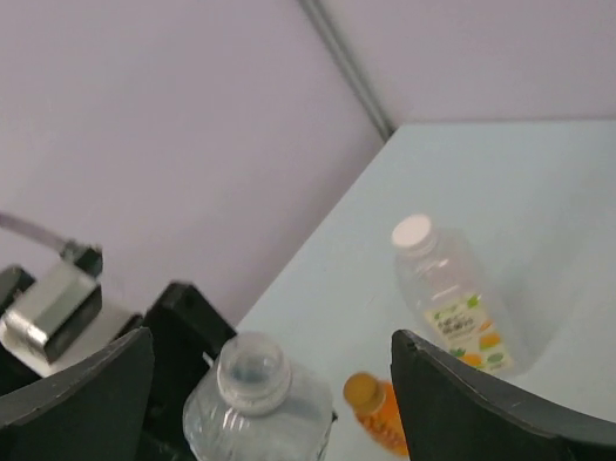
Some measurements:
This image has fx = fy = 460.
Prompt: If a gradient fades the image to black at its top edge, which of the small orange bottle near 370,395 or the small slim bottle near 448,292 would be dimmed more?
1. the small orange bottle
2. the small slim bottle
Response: 2. the small slim bottle

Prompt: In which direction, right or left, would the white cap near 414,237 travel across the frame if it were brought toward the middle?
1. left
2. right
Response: 1. left

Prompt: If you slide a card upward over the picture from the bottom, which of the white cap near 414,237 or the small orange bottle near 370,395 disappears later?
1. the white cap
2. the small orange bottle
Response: 1. the white cap

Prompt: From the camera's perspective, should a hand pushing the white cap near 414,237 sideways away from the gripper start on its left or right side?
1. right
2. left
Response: 2. left

